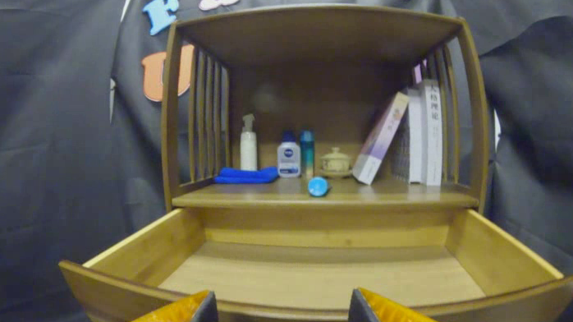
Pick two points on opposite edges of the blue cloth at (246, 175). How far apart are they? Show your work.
Real size: about 14.5 cm
Edge pixels: (217, 176), (277, 175)
Apparent size = sqrt((277 - 217)^2 + (176 - 175)^2) = 60 px
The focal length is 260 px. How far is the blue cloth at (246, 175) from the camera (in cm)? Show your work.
Depth = focal length * real size / apparent size = 260 * 14.5 / 60 = 62.8 cm
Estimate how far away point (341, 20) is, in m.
0.385
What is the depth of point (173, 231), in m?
0.403
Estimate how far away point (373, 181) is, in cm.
58.5
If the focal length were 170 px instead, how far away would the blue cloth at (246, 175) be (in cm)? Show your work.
Depth = focal length * real size / apparent size = 170 * 14.5 / 60 = 41.1 cm
